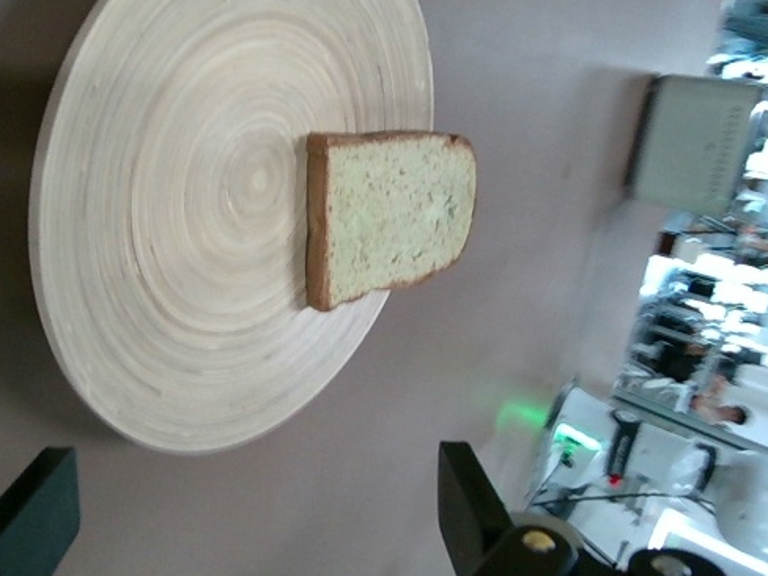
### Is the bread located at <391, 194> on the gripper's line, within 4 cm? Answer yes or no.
no

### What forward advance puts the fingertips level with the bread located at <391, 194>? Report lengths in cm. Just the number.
24.9

